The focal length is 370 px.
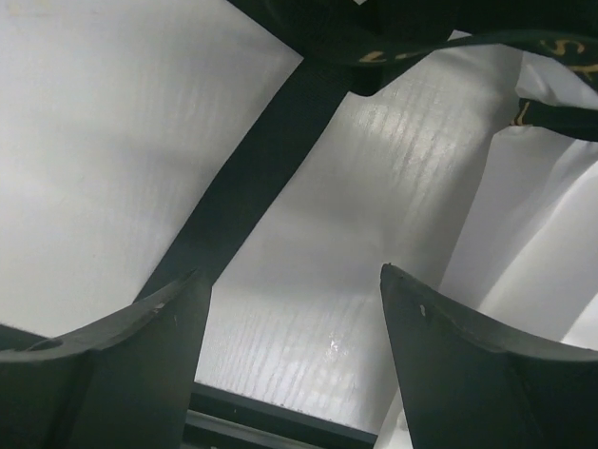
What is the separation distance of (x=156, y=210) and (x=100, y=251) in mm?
34

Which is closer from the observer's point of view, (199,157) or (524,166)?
(524,166)

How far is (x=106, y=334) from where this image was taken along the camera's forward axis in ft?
0.261

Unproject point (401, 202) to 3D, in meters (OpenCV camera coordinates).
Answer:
(0.042, -0.009, 0.150)

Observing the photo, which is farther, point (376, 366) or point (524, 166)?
point (376, 366)

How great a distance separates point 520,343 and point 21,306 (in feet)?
0.662

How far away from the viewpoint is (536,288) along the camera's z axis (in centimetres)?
11.4

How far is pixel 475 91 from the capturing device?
0.450ft

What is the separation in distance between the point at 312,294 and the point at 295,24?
0.107 metres

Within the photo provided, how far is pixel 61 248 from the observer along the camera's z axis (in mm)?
162

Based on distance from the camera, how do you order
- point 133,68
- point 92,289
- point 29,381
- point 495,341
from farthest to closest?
point 92,289 → point 133,68 → point 495,341 → point 29,381

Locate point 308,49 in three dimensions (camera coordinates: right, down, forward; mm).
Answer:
(3, -63, 135)

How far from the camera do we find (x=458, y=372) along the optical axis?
0.078m

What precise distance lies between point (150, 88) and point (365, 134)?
0.276 ft

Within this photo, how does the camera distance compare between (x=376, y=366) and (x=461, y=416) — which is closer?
(x=461, y=416)

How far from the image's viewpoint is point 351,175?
0.148 metres

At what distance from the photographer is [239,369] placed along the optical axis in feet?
0.583

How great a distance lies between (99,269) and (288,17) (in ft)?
0.430

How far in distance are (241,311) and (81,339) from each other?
0.094 meters

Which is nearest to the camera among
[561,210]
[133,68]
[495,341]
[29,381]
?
[29,381]

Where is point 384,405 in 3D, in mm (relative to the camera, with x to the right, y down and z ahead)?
(42, 89, 180)

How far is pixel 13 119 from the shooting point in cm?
14.7

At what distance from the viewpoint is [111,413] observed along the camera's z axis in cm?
7.0
